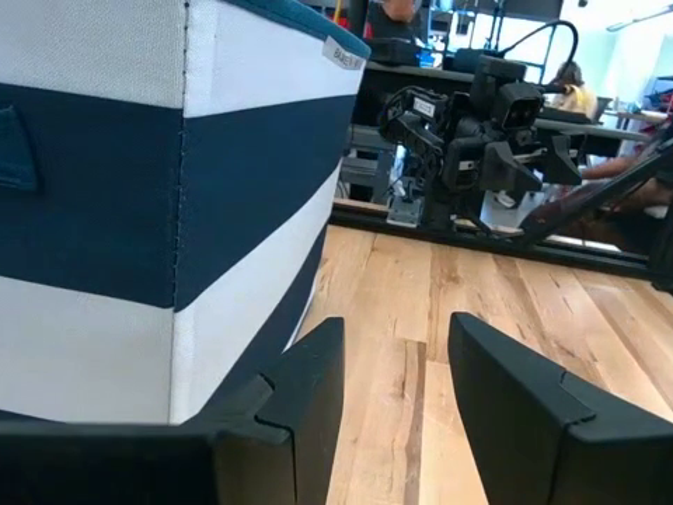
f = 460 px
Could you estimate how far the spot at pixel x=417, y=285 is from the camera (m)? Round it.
0.57
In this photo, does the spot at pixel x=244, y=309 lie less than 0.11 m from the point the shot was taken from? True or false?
False
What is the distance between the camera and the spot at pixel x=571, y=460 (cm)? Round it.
6
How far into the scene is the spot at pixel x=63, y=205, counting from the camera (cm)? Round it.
15
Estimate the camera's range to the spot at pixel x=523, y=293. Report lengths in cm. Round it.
60
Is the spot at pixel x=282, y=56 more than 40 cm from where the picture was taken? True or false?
False
